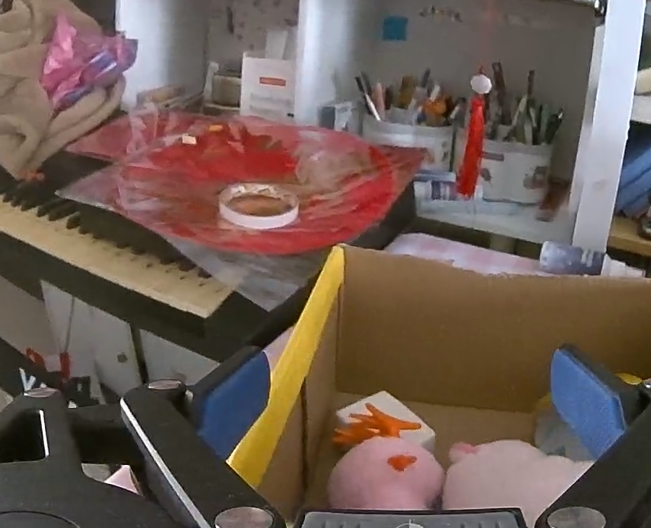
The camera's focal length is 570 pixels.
the keyboard at (x=54, y=226) camera distance = 0.63 m.
the open cardboard box at (x=487, y=310) depth (from camera) = 0.35 m.
distance camera to the red plate at (x=252, y=181) = 0.62 m.
the point at (x=59, y=327) vs the point at (x=598, y=347) nearer camera = The point at (x=598, y=347).
farther object (the point at (x=244, y=158) | the point at (x=202, y=483)) = The point at (x=244, y=158).
less depth (the point at (x=322, y=72) vs the point at (x=242, y=0)) = The point at (x=322, y=72).
distance between the red plate at (x=252, y=181) and the point at (x=598, y=347) = 0.41 m.
